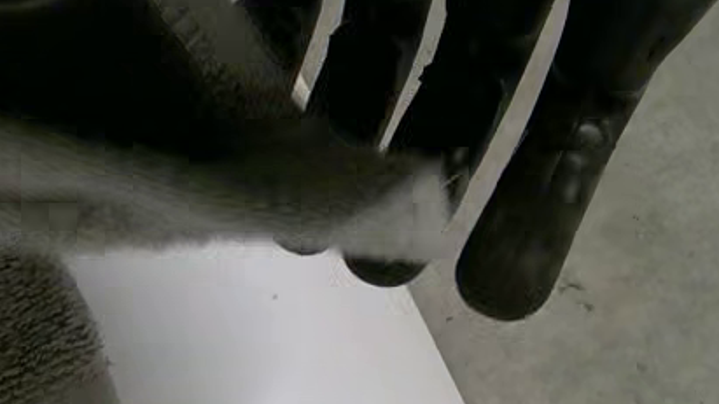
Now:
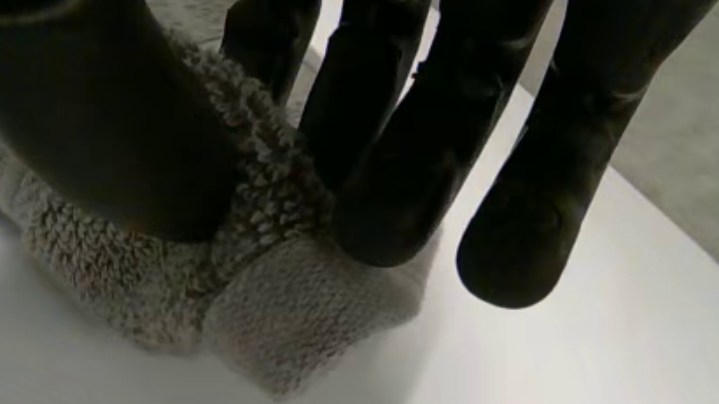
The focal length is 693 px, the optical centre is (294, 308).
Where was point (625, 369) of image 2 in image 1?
out of view
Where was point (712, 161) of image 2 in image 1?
out of view
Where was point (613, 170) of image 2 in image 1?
out of view
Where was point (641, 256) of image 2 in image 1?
out of view
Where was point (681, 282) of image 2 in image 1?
out of view
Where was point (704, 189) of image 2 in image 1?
out of view
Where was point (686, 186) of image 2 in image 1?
out of view
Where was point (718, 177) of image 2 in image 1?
out of view
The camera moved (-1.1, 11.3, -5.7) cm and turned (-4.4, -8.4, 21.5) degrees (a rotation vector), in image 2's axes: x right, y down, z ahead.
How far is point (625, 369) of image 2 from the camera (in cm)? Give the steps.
Match in image 1: out of view, so can't triangulate
Estimated depth ≈ 29.7 cm
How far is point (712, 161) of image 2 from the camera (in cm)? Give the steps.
Match in image 1: out of view, so can't triangulate
Estimated depth ≈ 53.0 cm
